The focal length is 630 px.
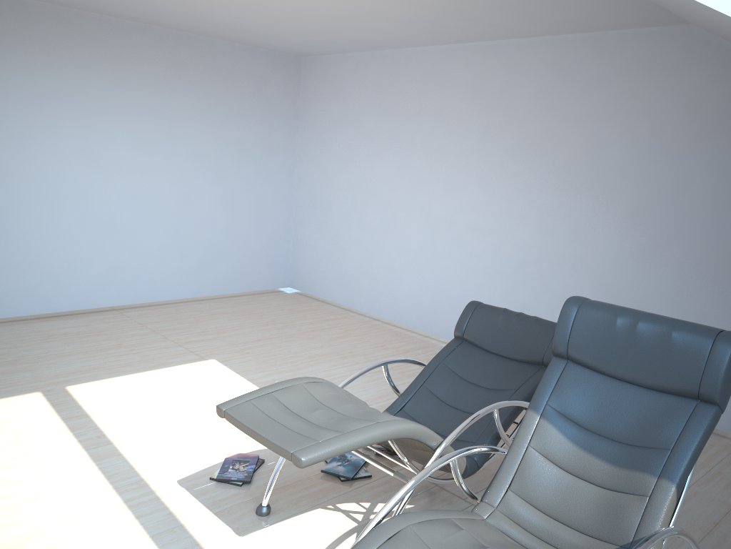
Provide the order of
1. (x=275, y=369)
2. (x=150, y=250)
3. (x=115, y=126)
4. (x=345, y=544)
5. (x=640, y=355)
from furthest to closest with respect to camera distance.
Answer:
(x=150, y=250), (x=115, y=126), (x=275, y=369), (x=345, y=544), (x=640, y=355)

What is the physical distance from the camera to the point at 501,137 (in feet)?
19.1

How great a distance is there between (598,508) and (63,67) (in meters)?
5.84

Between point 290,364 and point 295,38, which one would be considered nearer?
point 290,364

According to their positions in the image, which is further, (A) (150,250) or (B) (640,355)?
(A) (150,250)

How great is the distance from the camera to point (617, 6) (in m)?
4.28

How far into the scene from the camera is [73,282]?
20.9 ft

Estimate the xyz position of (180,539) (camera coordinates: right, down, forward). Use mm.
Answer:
(-861, 1229, 2942)

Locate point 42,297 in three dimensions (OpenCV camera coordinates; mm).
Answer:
(-3159, 227, 6190)

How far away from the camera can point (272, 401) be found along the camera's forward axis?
2844 mm

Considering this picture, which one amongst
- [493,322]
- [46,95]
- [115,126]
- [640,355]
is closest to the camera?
[640,355]

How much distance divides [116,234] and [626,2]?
5125 mm

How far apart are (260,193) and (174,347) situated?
2666 mm

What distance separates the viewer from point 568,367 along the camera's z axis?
2849 millimetres

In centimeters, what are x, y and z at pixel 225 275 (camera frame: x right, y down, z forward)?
(-168, 1, 760)

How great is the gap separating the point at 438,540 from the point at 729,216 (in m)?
3.56

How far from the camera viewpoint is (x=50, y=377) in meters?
4.74

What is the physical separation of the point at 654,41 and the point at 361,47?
9.95 ft

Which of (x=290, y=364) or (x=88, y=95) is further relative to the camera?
(x=88, y=95)

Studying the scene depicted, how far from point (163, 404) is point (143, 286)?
2786 mm

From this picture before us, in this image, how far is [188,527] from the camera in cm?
304

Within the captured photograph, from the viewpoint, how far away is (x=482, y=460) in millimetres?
3179

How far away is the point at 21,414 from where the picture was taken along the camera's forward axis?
4.08 m
